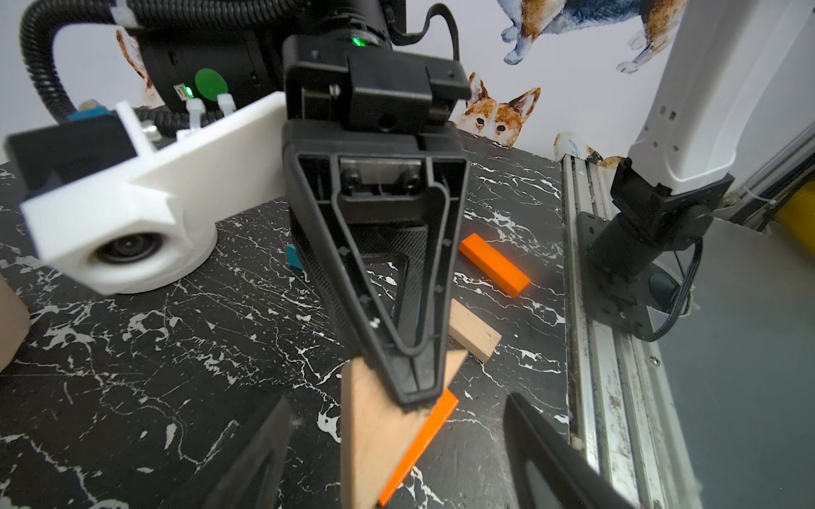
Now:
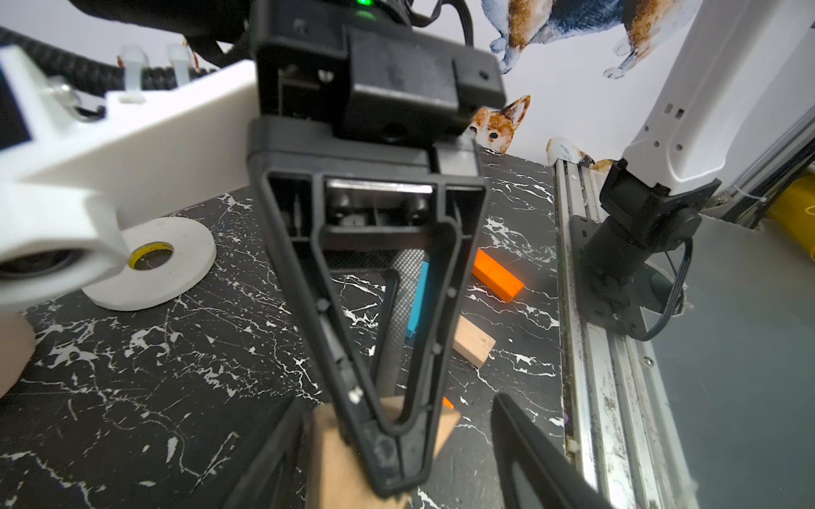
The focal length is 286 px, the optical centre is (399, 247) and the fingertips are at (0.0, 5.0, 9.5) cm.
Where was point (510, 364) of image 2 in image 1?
[516, 360]
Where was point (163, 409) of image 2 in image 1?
[162, 395]
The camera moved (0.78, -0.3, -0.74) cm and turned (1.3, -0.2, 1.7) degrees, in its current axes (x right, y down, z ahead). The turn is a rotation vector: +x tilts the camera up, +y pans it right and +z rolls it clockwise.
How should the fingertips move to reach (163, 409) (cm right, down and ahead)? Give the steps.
In image 1: (162, 395)
Lens distortion: small
Without the rotation = (162, 395) rotated by (-1.3, 0.2, -1.7) degrees = (165, 410)
Disparity in x = 165 − 163 = 2 px, too small to triangulate
Estimated depth ≈ 22.8 cm
Right of the camera ≈ -18.8 cm
Down from the camera ≈ 12.2 cm
Offset = (right, down, depth) − fingertips = (-18.8, 12.2, 22.8) − (0.0, 5.0, 9.5) = (-18.8, 7.2, 13.3) cm
If I closed now, would that point be between the fingertips? no
